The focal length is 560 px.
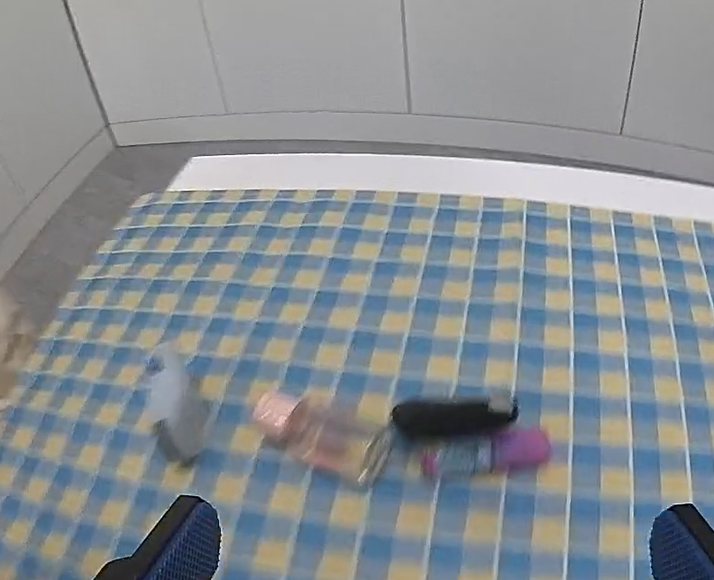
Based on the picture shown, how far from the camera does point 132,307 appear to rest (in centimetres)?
34.4

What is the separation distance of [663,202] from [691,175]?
0.937m

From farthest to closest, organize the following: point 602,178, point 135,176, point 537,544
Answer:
point 135,176
point 602,178
point 537,544

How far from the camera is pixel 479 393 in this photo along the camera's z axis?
0.868ft

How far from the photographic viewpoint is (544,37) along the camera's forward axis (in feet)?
3.257

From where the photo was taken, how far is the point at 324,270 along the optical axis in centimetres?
34.0

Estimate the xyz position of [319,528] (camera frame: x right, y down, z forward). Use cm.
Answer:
(-1.8, 10.3, 22.7)

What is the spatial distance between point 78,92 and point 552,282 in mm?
1485

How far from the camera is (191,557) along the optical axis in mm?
96

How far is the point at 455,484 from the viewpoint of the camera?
233mm

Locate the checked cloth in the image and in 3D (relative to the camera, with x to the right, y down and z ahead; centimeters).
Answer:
(654,413), at (14.5, 5.9, 24.0)

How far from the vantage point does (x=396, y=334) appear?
29.8 centimetres

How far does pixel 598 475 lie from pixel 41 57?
151.2cm

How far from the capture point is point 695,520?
0.085 metres

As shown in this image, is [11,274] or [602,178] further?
[11,274]

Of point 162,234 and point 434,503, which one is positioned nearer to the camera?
point 434,503

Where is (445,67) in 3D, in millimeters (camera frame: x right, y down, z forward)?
(176, -479, 1114)

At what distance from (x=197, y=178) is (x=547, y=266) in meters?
0.285
